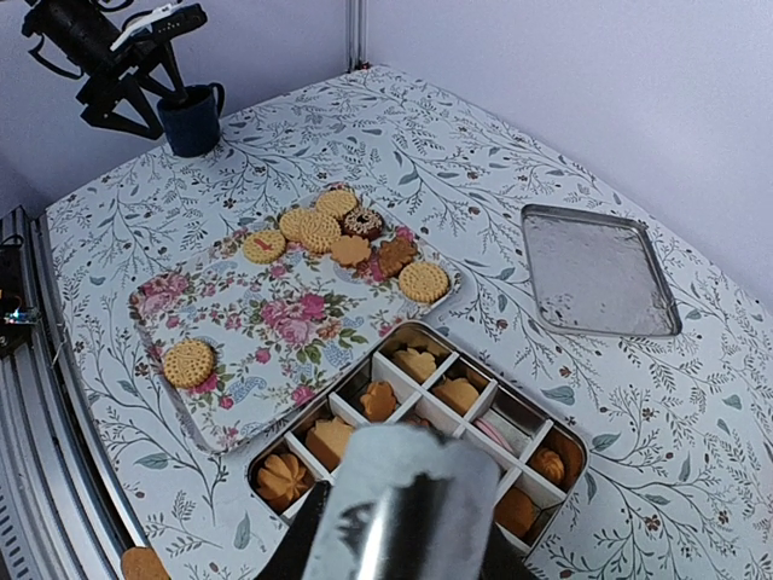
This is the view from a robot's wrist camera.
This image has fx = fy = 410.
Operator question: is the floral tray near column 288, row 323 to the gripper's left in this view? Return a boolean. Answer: true
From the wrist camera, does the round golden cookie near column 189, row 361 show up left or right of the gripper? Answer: It's left for the round golden cookie near column 189, row 361.
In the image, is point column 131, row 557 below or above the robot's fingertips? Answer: Point column 131, row 557 appears below the robot's fingertips in the image.
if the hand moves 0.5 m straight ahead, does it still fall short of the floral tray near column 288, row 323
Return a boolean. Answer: false
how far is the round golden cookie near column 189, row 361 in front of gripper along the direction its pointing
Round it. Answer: 21 cm.
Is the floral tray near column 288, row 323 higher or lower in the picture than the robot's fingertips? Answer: The floral tray near column 288, row 323 is higher in the picture.
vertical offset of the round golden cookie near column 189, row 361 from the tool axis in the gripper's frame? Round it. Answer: Move the gripper 11 cm down.
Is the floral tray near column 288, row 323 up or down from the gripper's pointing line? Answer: Shift down.
